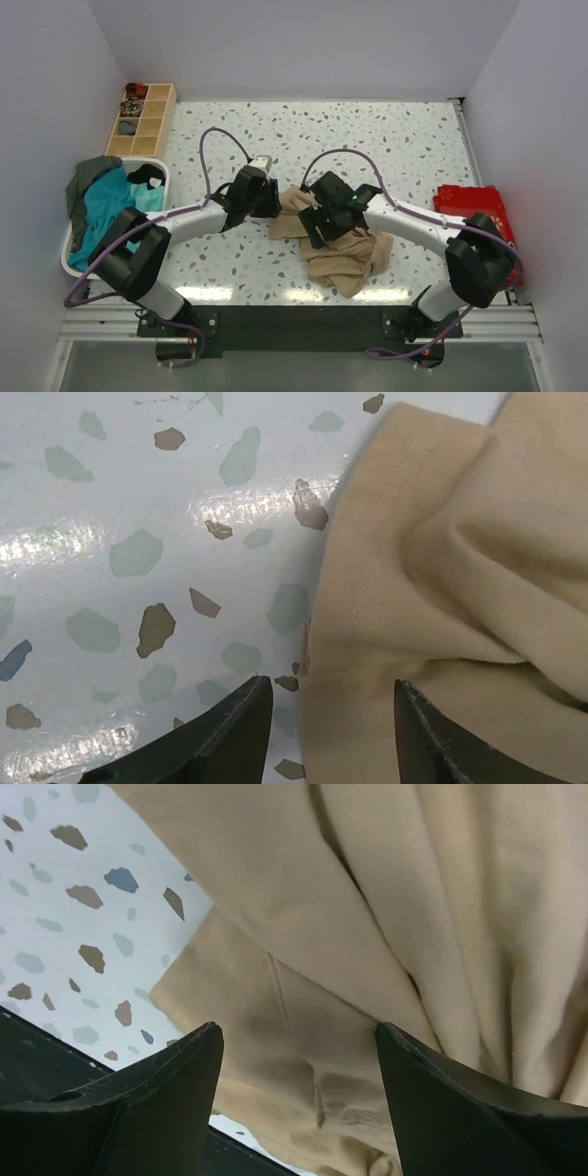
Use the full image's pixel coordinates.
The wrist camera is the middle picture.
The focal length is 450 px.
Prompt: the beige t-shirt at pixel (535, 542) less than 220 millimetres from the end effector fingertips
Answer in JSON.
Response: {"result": true}

